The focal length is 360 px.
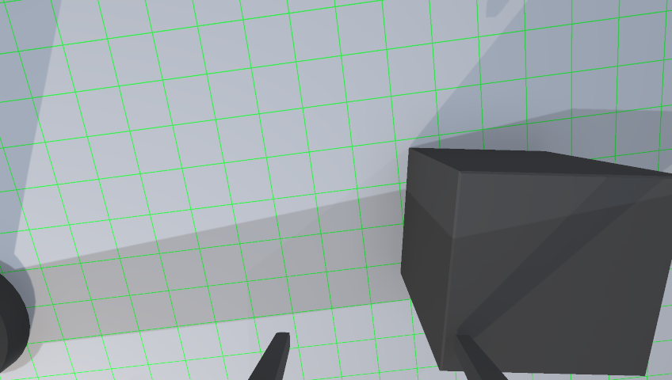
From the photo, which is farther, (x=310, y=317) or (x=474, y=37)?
(x=310, y=317)

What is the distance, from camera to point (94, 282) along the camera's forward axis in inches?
9.47

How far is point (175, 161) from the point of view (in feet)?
0.734

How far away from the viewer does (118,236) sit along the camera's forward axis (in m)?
0.234

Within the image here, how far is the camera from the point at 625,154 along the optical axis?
0.729ft

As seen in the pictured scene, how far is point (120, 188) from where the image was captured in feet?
0.746

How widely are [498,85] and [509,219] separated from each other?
11.4 cm

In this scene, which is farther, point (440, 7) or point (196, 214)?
point (196, 214)

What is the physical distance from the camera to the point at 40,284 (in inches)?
9.49

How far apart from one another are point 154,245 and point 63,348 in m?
0.104

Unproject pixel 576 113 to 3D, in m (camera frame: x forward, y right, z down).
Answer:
(0.217, 0.144, -0.046)

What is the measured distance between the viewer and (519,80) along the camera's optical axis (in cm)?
21.3

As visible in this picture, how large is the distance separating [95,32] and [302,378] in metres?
0.256

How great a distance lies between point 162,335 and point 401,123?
8.41 inches

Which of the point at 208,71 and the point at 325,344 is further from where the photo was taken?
the point at 325,344

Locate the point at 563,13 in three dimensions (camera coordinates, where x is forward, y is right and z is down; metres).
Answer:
(0.206, 0.129, -0.100)

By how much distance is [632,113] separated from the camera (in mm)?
217
